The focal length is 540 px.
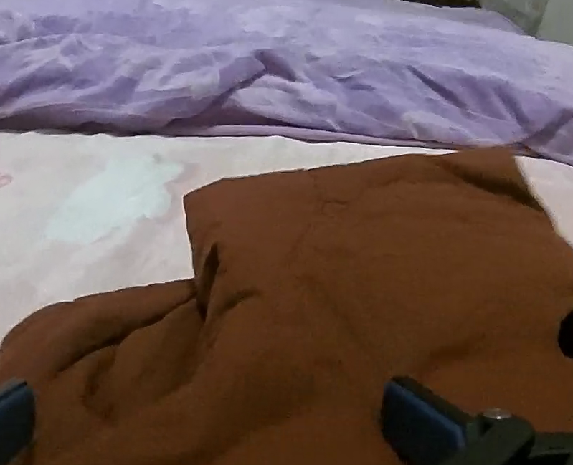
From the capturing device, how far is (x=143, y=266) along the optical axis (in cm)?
33.9

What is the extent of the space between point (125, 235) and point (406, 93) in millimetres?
389

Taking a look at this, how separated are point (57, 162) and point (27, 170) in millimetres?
29

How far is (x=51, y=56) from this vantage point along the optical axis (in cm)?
52.8

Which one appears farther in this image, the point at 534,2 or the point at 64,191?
the point at 534,2

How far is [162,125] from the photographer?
536mm

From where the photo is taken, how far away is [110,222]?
0.378 meters

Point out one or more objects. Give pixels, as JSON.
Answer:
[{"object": "brown garment", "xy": [343, 304]}]

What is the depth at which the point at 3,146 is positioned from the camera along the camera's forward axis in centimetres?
46.9

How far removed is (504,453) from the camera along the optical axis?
0.083m

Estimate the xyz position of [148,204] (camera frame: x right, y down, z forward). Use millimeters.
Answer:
(-105, -22, 406)

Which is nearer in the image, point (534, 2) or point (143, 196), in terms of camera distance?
point (143, 196)

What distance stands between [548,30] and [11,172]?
2.614 meters

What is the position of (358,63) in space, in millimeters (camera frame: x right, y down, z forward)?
(88, -200, 621)

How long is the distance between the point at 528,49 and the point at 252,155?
0.577 meters

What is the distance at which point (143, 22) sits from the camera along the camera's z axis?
711 mm

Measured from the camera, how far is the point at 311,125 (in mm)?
574

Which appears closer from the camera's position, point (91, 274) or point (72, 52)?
point (91, 274)
